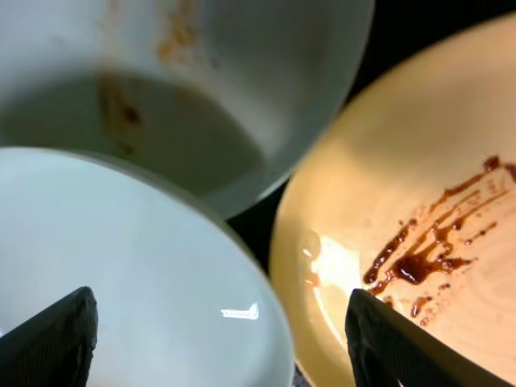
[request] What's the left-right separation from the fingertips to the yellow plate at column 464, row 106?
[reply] right: 8.7 cm
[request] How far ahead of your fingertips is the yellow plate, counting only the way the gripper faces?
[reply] 5.1 cm
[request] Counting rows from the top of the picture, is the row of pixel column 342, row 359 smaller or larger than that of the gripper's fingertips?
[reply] larger
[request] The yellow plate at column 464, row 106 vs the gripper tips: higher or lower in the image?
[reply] higher
